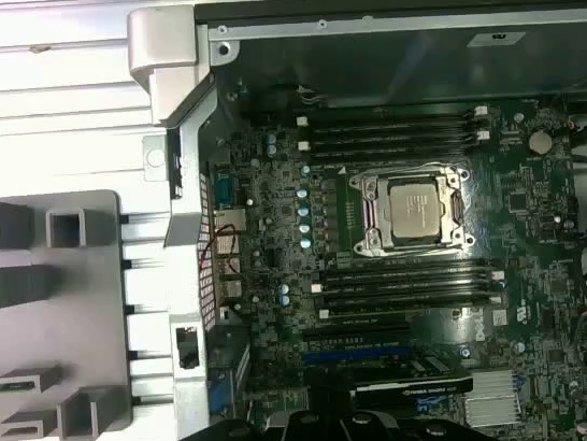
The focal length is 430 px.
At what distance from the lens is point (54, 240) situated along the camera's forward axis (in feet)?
1.09

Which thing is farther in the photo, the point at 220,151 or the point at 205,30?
the point at 220,151

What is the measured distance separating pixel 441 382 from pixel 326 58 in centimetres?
22.1

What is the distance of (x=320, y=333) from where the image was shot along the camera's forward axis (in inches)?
13.82

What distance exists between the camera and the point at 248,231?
0.36m

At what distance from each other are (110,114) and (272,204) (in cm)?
16.8

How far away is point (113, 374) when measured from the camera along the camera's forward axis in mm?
363

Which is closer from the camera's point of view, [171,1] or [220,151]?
[220,151]

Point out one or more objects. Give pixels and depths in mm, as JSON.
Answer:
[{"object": "silver processor", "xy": [415, 209], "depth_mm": 350}]

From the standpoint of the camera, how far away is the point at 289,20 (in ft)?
0.70

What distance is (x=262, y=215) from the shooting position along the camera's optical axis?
0.36 m

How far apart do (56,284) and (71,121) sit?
14.5 cm

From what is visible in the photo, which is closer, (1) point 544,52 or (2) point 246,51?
(2) point 246,51

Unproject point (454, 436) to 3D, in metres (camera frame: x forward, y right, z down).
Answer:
(0.103, 0.040, 0.054)

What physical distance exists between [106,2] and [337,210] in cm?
27.9

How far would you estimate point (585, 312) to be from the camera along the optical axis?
34.7cm

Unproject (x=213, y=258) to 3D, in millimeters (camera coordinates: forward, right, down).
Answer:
(323, -60, 29)

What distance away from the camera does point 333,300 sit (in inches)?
13.79
